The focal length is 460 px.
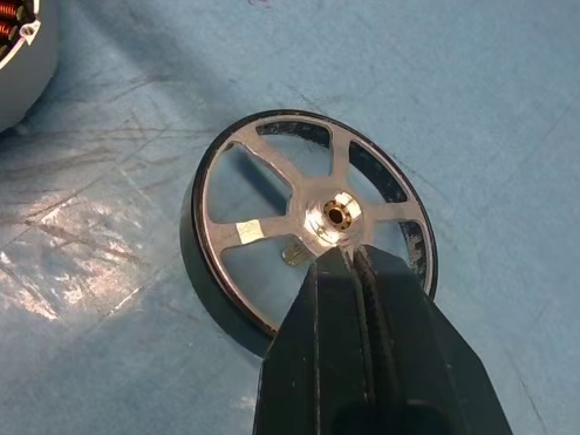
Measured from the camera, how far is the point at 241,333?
0.417 feet

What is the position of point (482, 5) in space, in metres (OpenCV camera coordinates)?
(0.102, -0.112, 0.238)

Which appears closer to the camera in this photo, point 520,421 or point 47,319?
point 47,319

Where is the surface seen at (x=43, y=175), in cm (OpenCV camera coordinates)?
(-7.6, -1.3, 14.3)

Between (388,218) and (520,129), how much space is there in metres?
0.124

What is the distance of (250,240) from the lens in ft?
0.407

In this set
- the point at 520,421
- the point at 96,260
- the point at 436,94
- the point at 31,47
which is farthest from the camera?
the point at 436,94

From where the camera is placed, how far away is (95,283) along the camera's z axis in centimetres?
14.2

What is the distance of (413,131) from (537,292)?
0.299 feet

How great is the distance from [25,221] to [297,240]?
82 mm

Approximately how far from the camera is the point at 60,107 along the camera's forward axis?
0.151 m

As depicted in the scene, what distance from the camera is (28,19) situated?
117 mm

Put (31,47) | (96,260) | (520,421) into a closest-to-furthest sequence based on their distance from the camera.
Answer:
(31,47)
(96,260)
(520,421)

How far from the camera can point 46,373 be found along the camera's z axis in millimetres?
134

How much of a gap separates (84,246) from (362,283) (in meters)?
0.098

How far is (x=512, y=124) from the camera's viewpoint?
8.82 inches

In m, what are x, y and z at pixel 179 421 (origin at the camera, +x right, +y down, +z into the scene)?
(-0.034, 0.063, 0.142)

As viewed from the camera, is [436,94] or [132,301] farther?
[436,94]

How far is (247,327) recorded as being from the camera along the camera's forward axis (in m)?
0.122

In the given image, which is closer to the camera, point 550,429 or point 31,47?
point 31,47

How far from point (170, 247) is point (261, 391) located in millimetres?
95

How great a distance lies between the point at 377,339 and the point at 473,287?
0.143 meters

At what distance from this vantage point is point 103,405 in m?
0.137
